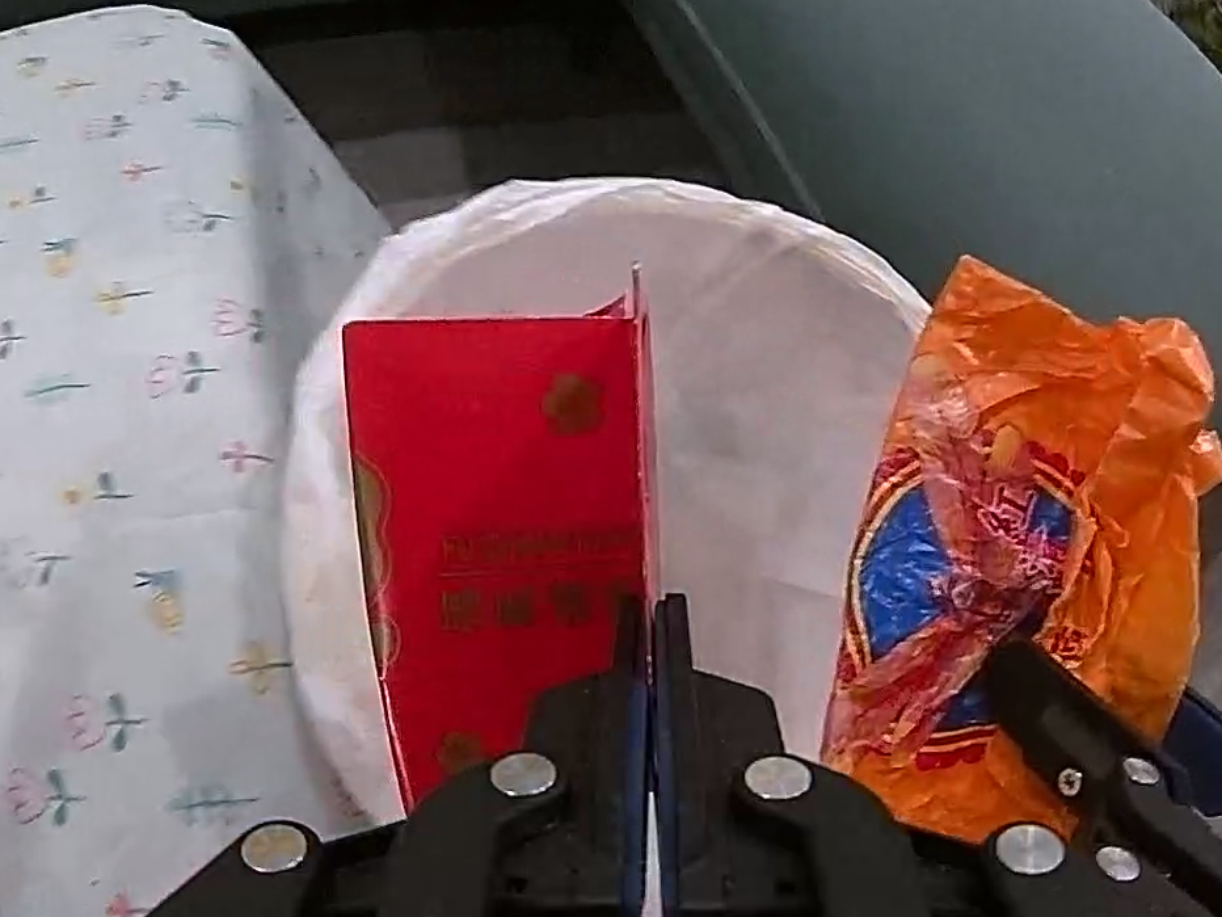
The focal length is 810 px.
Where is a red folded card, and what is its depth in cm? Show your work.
Location: (508, 566)
Edges: (363, 568), (647, 541)
Apparent size = √((647 − 363)² + (568 − 541)²) = 285 px
Real size ≈ 4.6 cm
Distance from the camera = focal length × real size / apparent size = 810 × 4.6 / 285 = 13.1 cm
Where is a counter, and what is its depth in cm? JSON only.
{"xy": [101, 290], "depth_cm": 22.6}
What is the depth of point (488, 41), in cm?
102.1
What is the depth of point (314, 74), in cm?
90.7
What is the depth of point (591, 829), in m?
0.073
